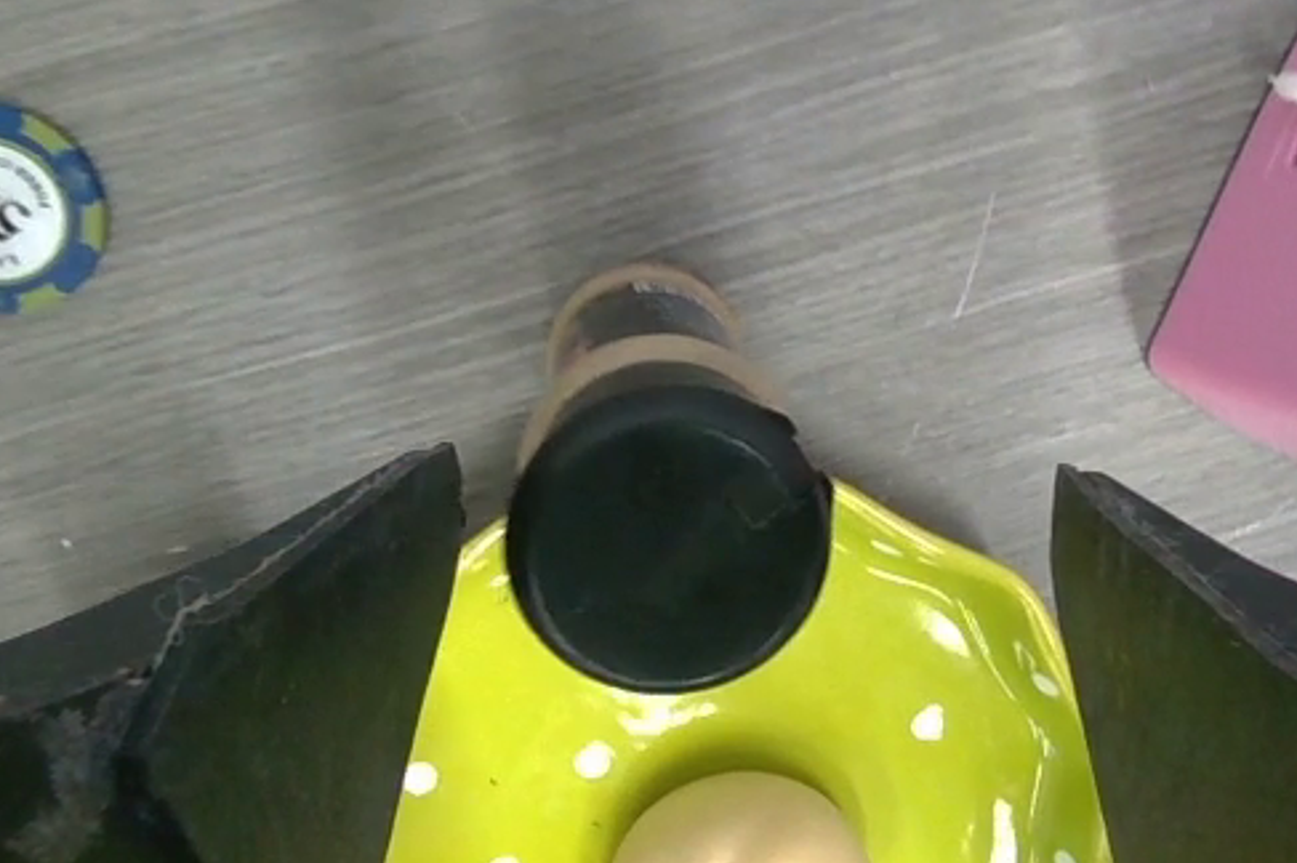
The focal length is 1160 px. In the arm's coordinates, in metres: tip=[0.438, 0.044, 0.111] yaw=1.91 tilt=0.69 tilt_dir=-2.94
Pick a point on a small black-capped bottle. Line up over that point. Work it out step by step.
Small black-capped bottle: at (669, 510)
Spot straight below the gripper: (749, 490)
Offset right in the image ≈ -0.011 m
Offset up in the image ≈ 0.002 m
Image right, in the arm's axes = (cos(yaw), sin(yaw)) = (cos(1.91), sin(1.91)) = (-0.333, 0.943)
Image up, in the arm's axes = (-sin(yaw), cos(yaw)) = (-0.943, -0.333)
Move = offset right × image right + offset up × image up = -0.011 × (-0.333, 0.943) + 0.002 × (-0.943, -0.333) = (0.002, -0.011) m
Goal = tip + move = (0.438, 0.044) + (0.002, -0.011) = (0.440, 0.033) m
Length of the move = √(0.002² + (-0.011)²) = 0.011 m
Already lined up (within 0.02 m)? 0.011 < 0.02, so yes
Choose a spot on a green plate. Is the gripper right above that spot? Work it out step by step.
Green plate: at (904, 709)
Spot straight below the gripper: (749, 490)
Offset right in the image ≈ 0.044 m
Offset up in the image ≈ -0.083 m
Image right, in the arm's axes = (cos(yaw), sin(yaw)) = (cos(1.91), sin(1.91)) = (-0.333, 0.943)
Image up, in the arm's axes = (-sin(yaw), cos(yaw)) = (-0.943, -0.333)
Move = offset right × image right + offset up × image up = 0.044 × (-0.333, 0.943) + (-0.083) × (-0.943, -0.333) = (0.064, 0.069) m
Goal = tip + move = (0.438, 0.044) + (0.064, 0.069) = (0.502, 0.113) m
Length of the move = √(0.064² + 0.069²) = 0.094 m
Lined up (within 0.02 m)? 0.094 ≥ 0.02, so no
